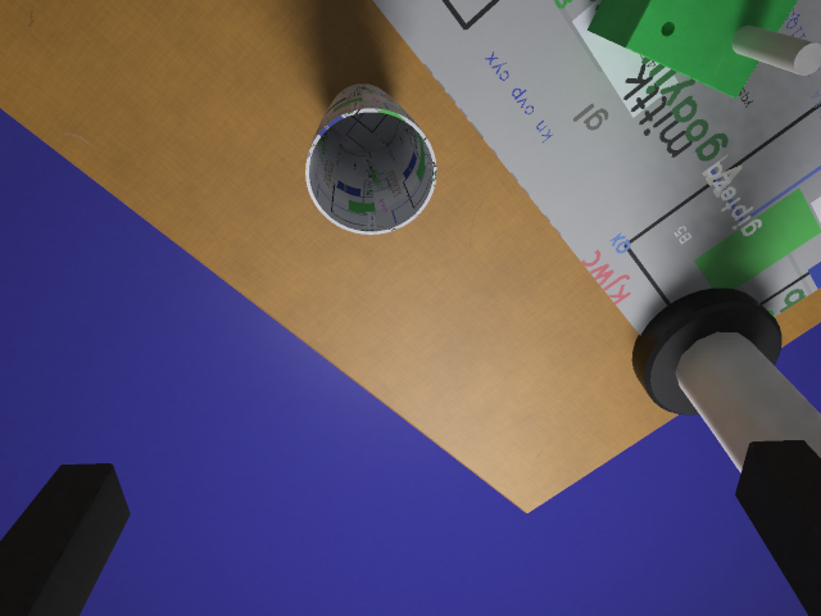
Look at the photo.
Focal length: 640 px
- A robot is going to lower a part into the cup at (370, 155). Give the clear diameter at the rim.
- 5.0 cm.
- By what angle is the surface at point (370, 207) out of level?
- 85°.
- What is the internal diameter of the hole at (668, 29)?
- 0.6 cm.
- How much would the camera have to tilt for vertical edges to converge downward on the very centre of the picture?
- 32°.
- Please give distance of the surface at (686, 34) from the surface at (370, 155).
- 15.3 cm.
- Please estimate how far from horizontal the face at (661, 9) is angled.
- 0°.
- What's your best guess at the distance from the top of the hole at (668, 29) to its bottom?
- 0.4 cm.
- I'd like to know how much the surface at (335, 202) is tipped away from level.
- 85°.
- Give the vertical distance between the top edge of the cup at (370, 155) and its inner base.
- 7.8 cm.
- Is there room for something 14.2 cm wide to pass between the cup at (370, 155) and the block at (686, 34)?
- No.
